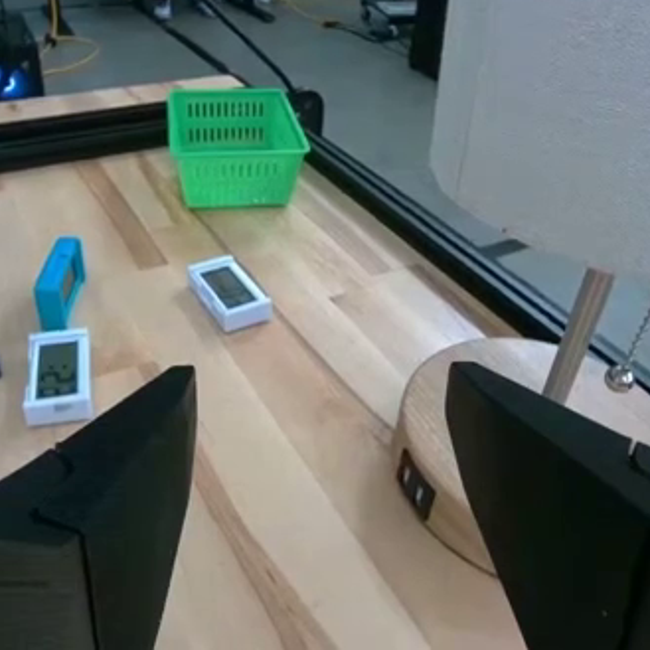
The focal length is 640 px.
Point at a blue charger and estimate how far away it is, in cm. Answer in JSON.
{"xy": [64, 275], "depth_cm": 41.3}
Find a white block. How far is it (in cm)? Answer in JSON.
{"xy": [58, 409], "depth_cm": 34.6}
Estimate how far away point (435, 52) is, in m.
3.367
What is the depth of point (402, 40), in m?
3.962
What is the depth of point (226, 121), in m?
0.635
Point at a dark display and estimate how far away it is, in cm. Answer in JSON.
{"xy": [58, 354], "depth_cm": 37.6}
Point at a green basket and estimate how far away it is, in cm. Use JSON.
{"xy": [226, 172], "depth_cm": 53.1}
